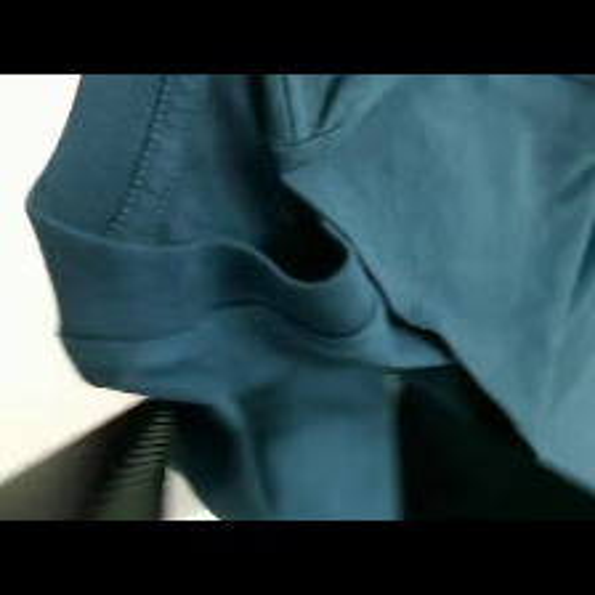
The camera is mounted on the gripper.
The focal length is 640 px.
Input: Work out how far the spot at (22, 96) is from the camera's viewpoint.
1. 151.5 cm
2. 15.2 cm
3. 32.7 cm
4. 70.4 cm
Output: 2
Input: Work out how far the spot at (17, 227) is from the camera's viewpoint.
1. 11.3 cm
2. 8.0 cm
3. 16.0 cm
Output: 3
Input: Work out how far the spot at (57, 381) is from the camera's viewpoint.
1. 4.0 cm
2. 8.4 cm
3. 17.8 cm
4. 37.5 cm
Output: 3
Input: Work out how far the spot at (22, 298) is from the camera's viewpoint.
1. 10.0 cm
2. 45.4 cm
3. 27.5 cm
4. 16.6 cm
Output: 4
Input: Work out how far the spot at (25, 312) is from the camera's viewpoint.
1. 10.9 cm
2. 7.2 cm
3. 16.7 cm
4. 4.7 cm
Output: 3
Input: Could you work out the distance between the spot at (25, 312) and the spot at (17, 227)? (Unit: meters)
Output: 0.023 m
